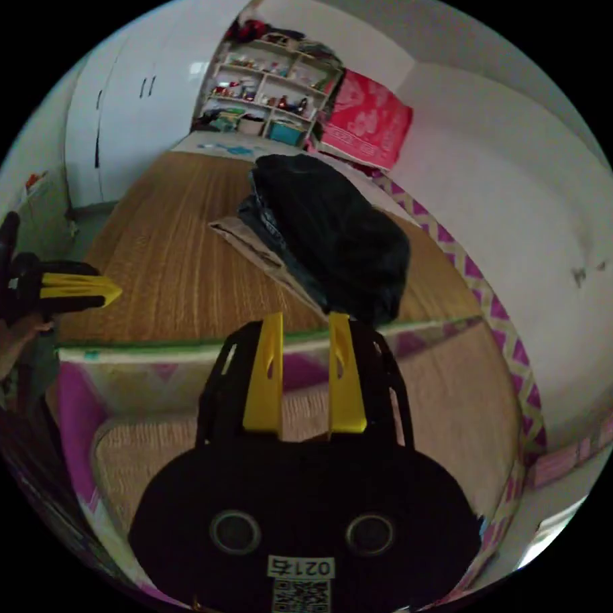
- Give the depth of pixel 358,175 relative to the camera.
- 183.0 cm
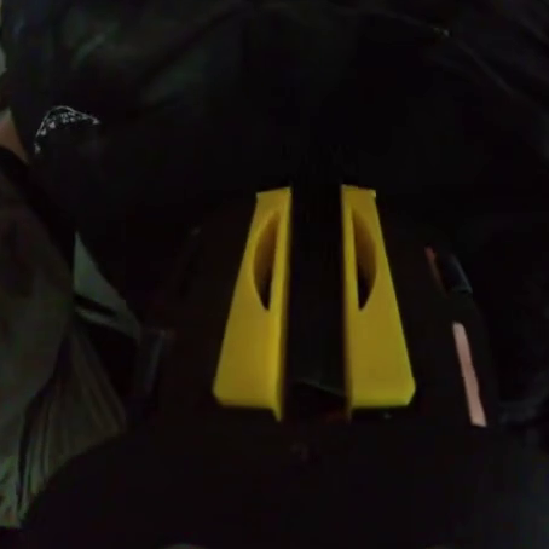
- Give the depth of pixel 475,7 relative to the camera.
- 21.5 cm
